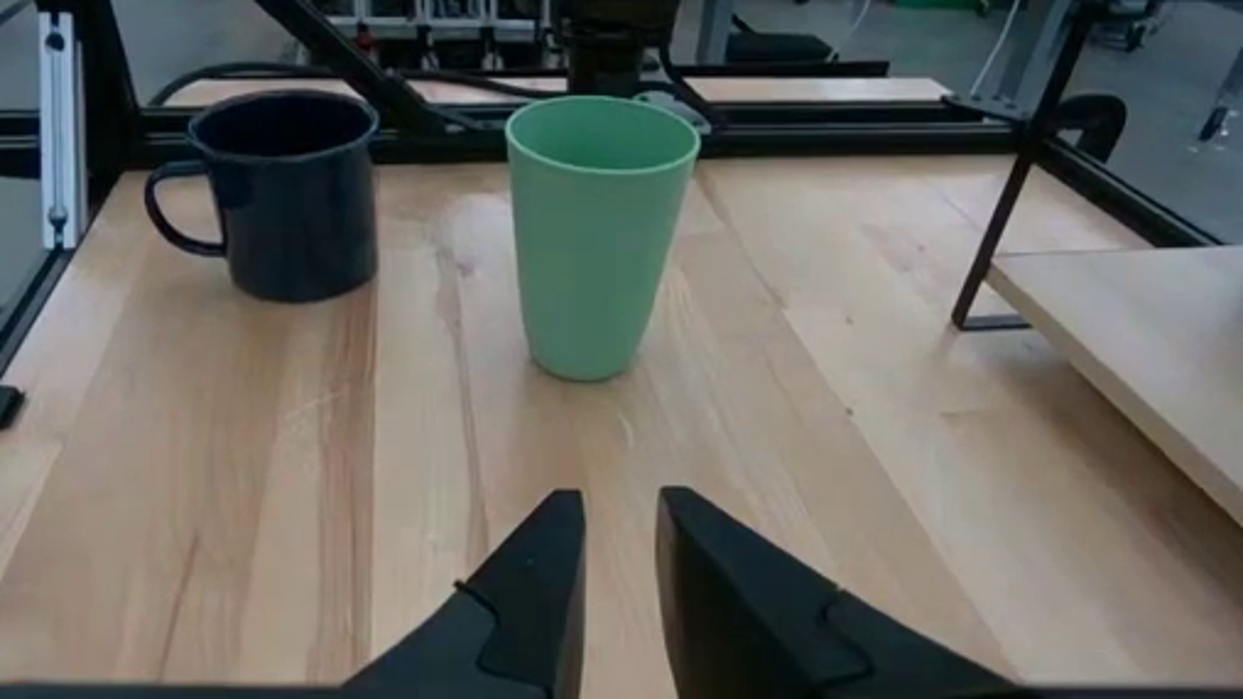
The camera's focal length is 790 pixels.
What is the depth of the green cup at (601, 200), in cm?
38.4
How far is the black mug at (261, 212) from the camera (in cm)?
45.9
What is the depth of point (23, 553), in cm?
30.9
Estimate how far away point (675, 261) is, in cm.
50.3
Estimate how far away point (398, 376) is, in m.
0.404
